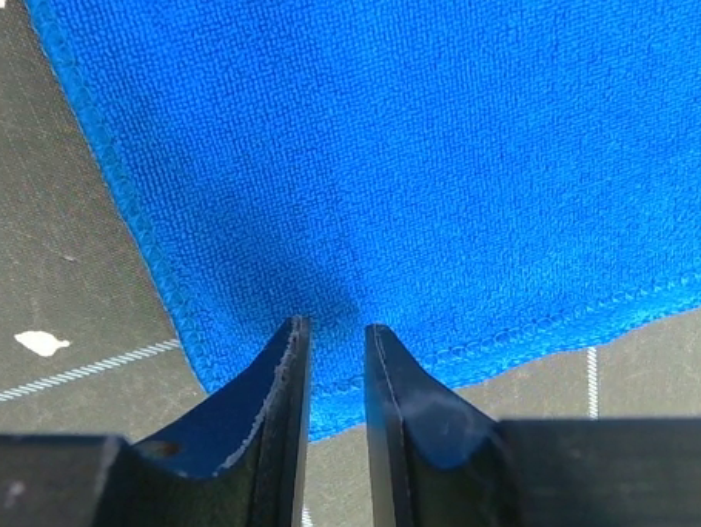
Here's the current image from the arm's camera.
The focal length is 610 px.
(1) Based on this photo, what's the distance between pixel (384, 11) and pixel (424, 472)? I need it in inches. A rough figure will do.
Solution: Approx. 4 inches.
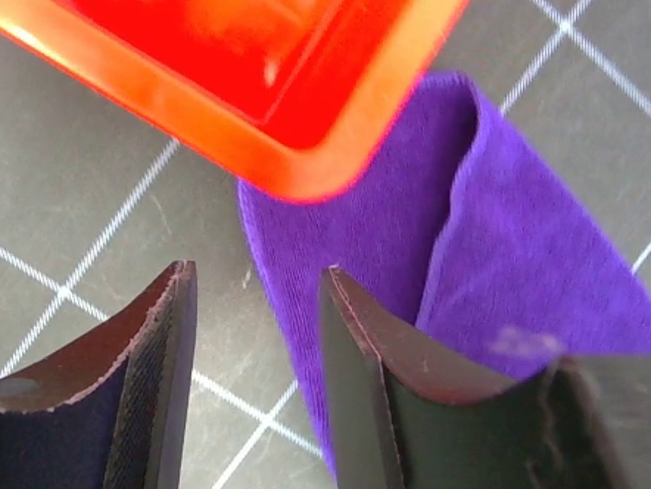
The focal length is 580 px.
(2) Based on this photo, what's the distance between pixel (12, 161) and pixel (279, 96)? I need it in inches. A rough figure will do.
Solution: Approx. 4 inches.
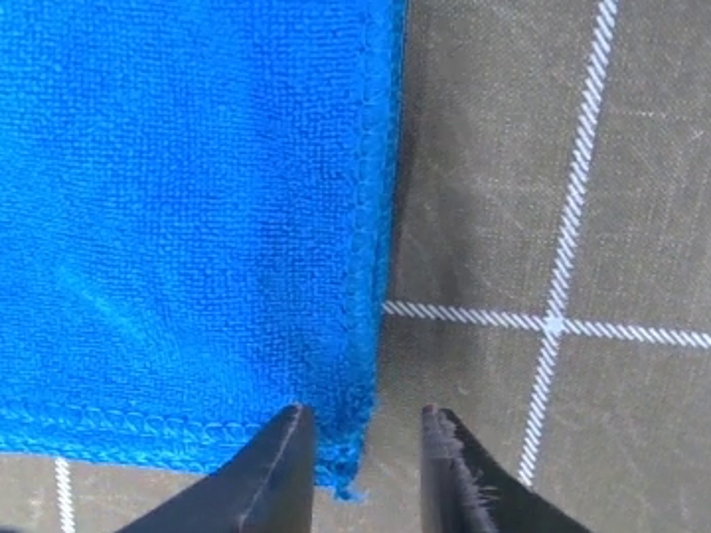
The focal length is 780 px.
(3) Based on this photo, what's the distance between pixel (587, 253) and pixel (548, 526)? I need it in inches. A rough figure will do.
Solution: Approx. 3 inches.
